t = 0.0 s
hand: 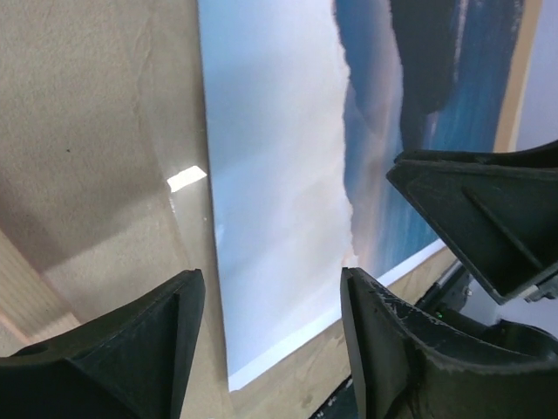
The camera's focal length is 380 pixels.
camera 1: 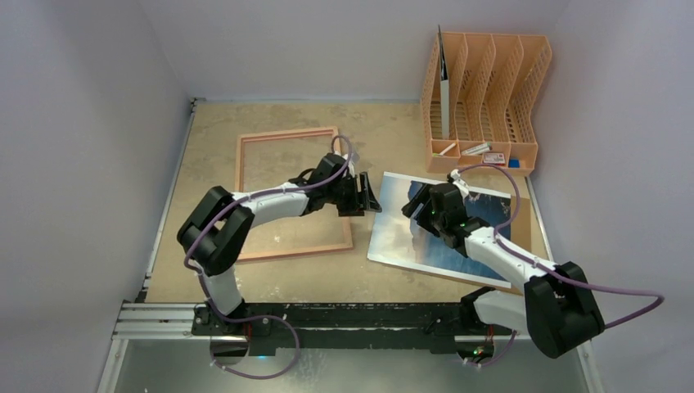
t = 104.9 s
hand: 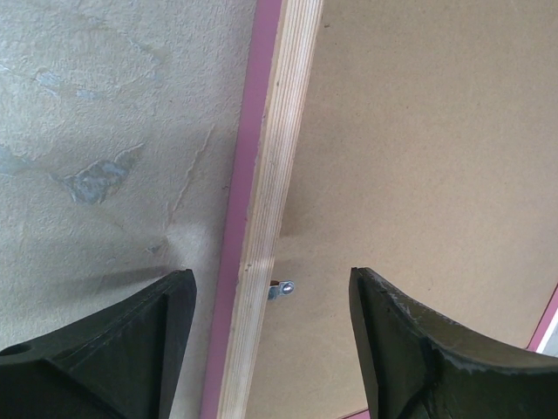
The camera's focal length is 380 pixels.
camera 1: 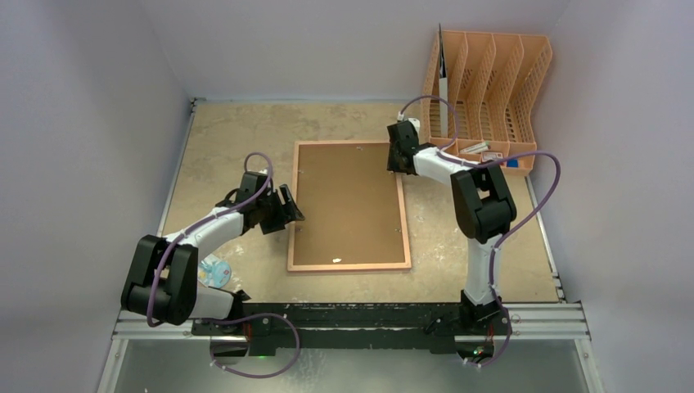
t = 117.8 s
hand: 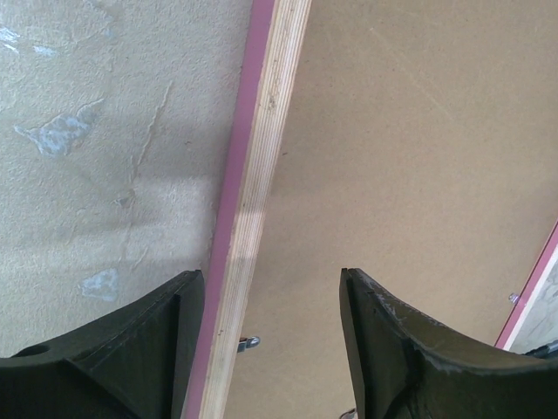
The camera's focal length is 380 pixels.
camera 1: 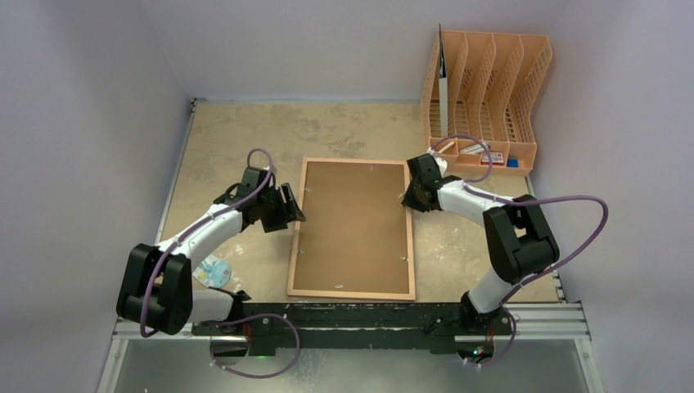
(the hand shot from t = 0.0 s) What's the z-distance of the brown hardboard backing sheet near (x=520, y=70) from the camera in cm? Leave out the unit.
43.3

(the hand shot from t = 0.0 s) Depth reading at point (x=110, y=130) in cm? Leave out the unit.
15.3

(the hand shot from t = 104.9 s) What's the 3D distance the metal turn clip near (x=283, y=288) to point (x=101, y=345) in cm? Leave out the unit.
11.2

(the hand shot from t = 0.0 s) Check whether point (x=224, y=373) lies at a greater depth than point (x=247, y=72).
yep

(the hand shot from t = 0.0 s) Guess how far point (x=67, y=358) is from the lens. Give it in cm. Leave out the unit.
6.3

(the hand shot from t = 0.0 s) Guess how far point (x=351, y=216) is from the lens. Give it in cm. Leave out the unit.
27.8

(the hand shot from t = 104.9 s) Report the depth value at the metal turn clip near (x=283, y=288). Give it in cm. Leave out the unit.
18.2

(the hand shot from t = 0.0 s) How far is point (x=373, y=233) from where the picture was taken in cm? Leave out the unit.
30.7

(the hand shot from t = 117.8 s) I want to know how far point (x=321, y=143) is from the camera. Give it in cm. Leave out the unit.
19.0

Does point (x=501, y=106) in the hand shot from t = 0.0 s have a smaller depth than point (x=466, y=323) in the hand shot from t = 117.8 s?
nope

